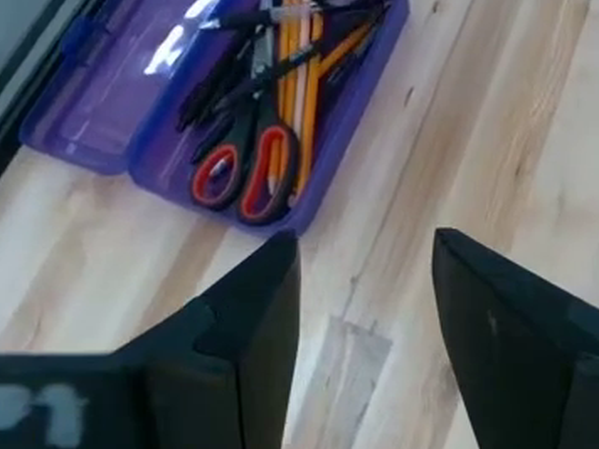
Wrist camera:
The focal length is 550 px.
From the camera's view, compared with the scissors, is the purple supply box at 140,54 right or left?
Answer:
Left.
Which direction on screen, down or up, brings the purple supply box at 140,54 to the scissors?
Answer:
Down.
